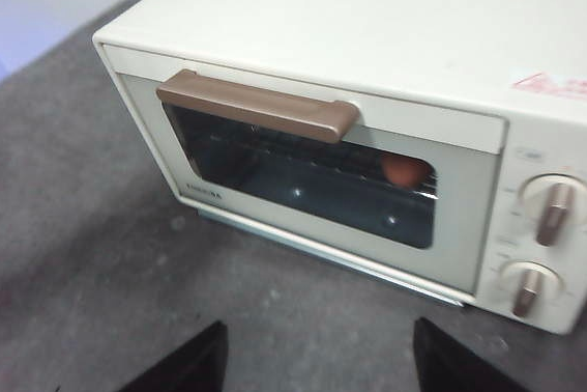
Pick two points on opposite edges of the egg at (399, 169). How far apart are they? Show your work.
True size ≈ 3.4 cm
Edges: (381, 165), (426, 177)
Apparent size = √((426 - 381)² + (177 - 165)²) = 47 px
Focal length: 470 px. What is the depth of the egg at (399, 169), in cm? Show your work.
Distance = focal length · true size / apparent size = 470 · 3.4 / 47 = 34.0 cm
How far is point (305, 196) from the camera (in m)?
0.470
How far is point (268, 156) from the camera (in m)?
0.506
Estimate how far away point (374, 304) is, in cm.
39.7
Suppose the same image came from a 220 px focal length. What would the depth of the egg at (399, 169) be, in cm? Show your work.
Distance = focal length · true size / apparent size = 220 · 3.4 / 47 = 15.9 cm
